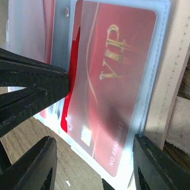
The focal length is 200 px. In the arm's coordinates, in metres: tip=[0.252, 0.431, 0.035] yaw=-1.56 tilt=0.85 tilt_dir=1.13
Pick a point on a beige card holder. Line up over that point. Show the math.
Beige card holder: pixel (185, 55)
Where the gripper would land: (114, 139)
Error right in the picture ≈ 0.034 m
Error up in the picture ≈ 0.044 m
Picture right, in the arm's axes = (cos(yaw), sin(yaw)) = (cos(-1.56), sin(-1.56)) = (0.011, -1.000)
Picture up, in the arm's axes = (-sin(yaw), cos(yaw)) = (1.000, 0.011)
Move = error right × picture right + error up × picture up = 0.034 × (0.011, -1.000) + 0.044 × (1.000, 0.011) = (0.044, -0.034) m
New position = tip + move = (0.252, 0.431) + (0.044, -0.034) = (0.296, 0.397) m
Distance to move = √(0.044² + (-0.034)²) = 0.056 m
Lined up already (within 0.02 m)? 0.056 ≥ 0.02, so no
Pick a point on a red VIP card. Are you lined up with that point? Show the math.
Red VIP card: pixel (113, 70)
Where the gripper would land: (114, 139)
Error right in the picture ≈ 0.001 m
Error up in the picture ≈ 0.036 m
Picture right, in the arm's axes = (cos(yaw), sin(yaw)) = (cos(-1.56), sin(-1.56)) = (0.011, -1.000)
Picture up, in the arm's axes = (-sin(yaw), cos(yaw)) = (1.000, 0.011)
Move = error right × picture right + error up × picture up = 0.001 × (0.011, -1.000) + 0.036 × (1.000, 0.011) = (0.036, -0.001) m
New position = tip + move = (0.252, 0.431) + (0.036, -0.001) = (0.288, 0.430) m
Distance to move = √(0.036² + (-0.001)²) = 0.036 m
Lined up (within 0.02 m)? 0.036 ≥ 0.02, so no
